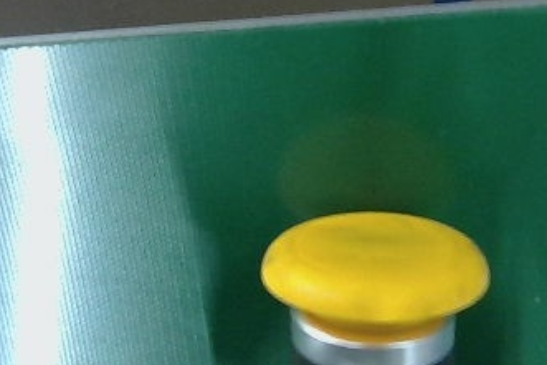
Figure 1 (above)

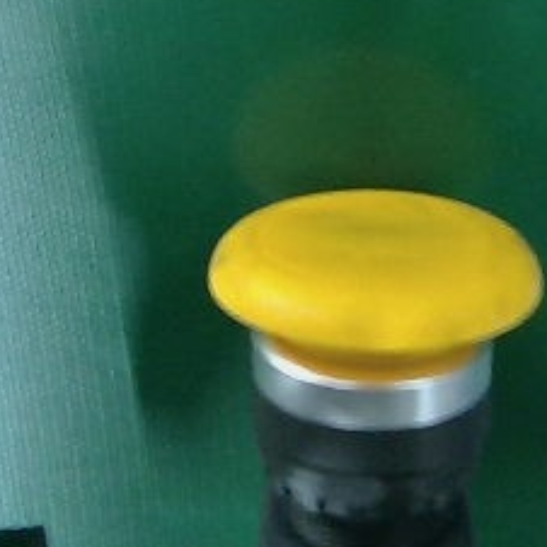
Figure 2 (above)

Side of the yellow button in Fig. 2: right.
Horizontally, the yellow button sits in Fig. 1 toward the right.
